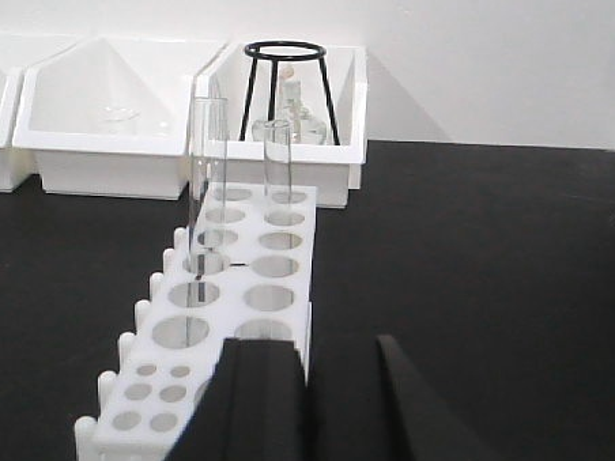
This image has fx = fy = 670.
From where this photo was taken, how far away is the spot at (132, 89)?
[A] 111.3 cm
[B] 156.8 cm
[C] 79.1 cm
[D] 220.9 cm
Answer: [C]
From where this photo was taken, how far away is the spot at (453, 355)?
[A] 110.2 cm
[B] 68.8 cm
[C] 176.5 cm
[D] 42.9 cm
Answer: [D]
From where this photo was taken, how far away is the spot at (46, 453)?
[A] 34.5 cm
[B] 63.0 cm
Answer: [A]
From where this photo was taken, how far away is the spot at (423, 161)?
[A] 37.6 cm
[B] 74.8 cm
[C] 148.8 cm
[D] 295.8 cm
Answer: [B]
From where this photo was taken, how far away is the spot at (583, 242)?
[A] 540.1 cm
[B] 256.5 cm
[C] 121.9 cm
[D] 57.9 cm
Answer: [D]
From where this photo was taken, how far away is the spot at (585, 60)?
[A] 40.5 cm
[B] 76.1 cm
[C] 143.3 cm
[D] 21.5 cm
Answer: [B]
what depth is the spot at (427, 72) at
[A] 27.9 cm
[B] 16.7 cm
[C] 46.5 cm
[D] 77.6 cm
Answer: [D]
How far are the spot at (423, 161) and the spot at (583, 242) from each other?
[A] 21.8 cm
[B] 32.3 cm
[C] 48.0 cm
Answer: [A]
